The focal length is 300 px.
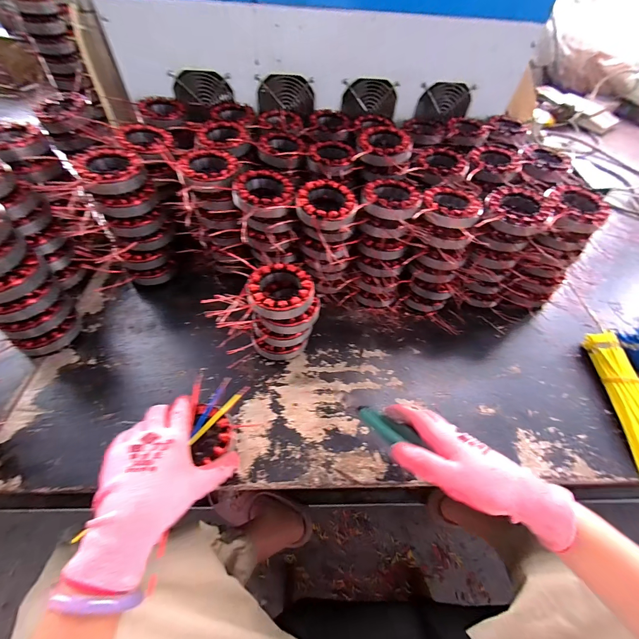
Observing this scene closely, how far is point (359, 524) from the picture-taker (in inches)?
31.27

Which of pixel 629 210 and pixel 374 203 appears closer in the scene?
pixel 374 203

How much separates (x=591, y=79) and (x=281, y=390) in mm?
1734

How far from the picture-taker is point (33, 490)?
33.9cm

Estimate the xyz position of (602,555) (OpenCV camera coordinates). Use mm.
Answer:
(214, 179, 226)

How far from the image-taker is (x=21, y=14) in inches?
27.35

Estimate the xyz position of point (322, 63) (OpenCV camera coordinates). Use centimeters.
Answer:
(0.5, -47.8, 55.7)

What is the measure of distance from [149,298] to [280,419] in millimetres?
330

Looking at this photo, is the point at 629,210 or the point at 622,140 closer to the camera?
the point at 629,210

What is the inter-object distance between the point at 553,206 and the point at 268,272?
1.391 ft

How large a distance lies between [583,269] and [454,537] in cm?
73.2

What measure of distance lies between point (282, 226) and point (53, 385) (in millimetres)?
390

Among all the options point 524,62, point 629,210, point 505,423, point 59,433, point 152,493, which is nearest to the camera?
point 152,493

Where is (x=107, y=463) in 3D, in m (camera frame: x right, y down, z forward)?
(-0.201, 0.136, 0.283)

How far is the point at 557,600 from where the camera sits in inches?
14.35

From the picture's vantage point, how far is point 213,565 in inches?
15.29

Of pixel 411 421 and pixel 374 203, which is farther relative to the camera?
pixel 374 203

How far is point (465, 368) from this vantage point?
1.569 feet

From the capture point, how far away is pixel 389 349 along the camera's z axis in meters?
0.495

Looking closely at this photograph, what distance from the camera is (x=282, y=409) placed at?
1.375 ft

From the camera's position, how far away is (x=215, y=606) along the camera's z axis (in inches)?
14.42

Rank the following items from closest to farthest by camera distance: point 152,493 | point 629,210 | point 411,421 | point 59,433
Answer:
point 152,493
point 411,421
point 59,433
point 629,210

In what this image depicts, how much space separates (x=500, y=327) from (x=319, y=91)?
1.885ft
